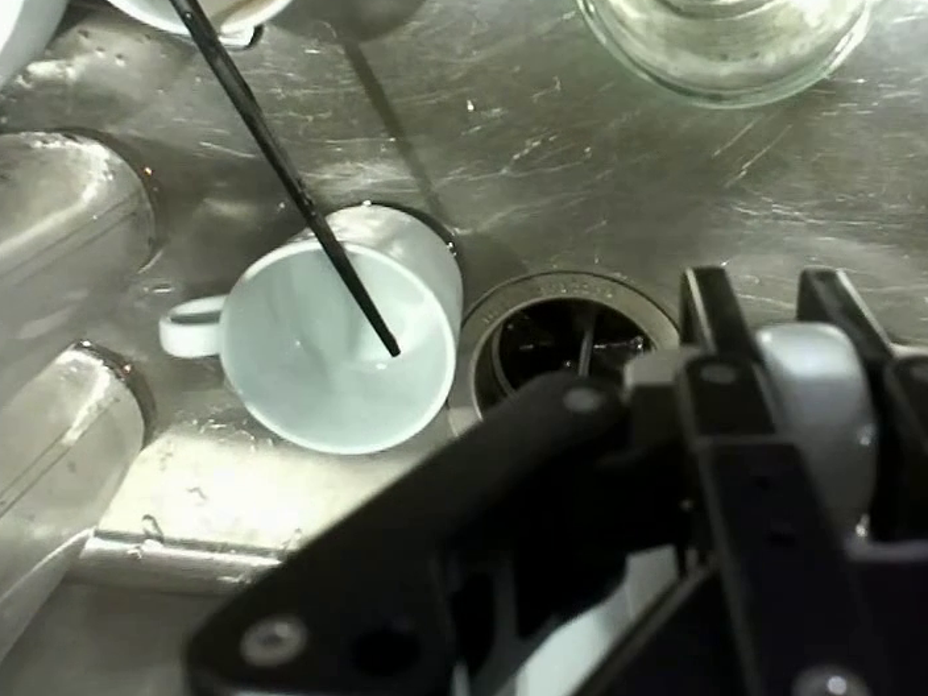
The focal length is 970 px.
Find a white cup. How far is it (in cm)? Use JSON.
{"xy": [338, 397], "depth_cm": 39.8}
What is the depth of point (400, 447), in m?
0.452
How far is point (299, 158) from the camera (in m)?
0.406
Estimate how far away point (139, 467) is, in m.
0.459
